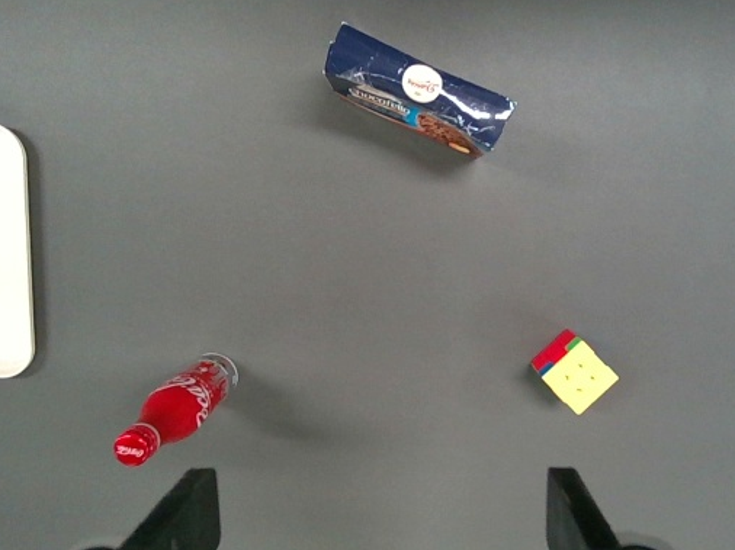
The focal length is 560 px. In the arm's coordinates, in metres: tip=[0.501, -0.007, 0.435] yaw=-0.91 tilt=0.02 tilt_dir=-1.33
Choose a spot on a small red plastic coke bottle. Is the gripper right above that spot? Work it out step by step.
Small red plastic coke bottle: pixel (177, 408)
Going straight down, the gripper lands at: (396, 279)
Offset right in the image ≈ -0.192 m
Offset up in the image ≈ -0.095 m
Image right, in the arm's axes = (cos(yaw), sin(yaw)) = (cos(-0.91), sin(-0.91)) = (0.614, -0.790)
Image up, in the arm's axes = (-sin(yaw), cos(yaw)) = (0.790, 0.614)
Move = offset right × image right + offset up × image up = -0.192 × (0.614, -0.790) + (-0.095) × (0.790, 0.614) = (-0.193, 0.093) m
Goal = tip + move = (0.501, -0.007) + (-0.193, 0.093) = (0.308, 0.086) m
Length of the move = √((-0.193)² + 0.093²) = 0.214 m
Lined up (within 0.02 m)? 0.214 ≥ 0.02, so no
